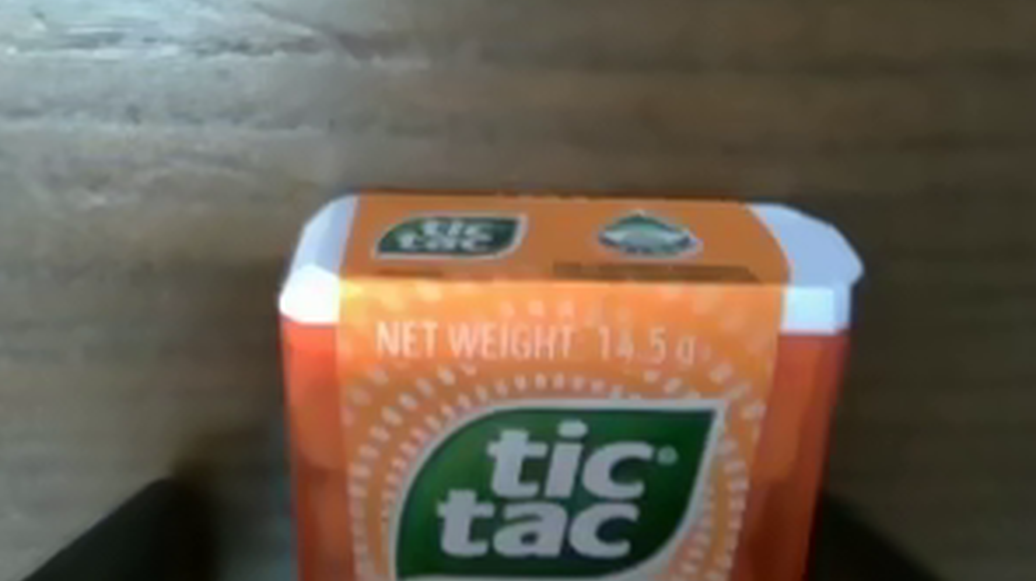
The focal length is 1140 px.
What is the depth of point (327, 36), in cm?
8.4
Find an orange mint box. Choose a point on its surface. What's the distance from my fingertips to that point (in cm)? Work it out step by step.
Where the fingertips would meet: at (471, 556), depth ≈ 9.6 cm
Orange mint box: at (568, 355), depth ≈ 7.4 cm
Forward = object depth - fingertip depth = 7.4 - 9.6 = -2.2 cm
Right of the fingertips ≈ 0.6 cm
Down from the fingertips ≈ -2.1 cm
Distance = sqrt(forward^2 + right^2 + down^2) = sqrt((-2.2)^2 + 0.6^2 + (-2.1)^2) = 3.1 cm
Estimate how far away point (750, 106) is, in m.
0.087
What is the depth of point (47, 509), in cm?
9.6
